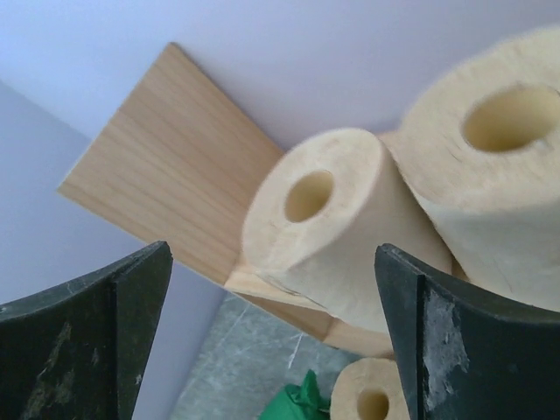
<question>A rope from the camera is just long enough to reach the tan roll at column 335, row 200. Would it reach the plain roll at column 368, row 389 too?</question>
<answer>no</answer>
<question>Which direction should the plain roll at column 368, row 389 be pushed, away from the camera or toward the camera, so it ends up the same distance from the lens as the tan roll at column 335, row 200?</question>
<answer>toward the camera</answer>
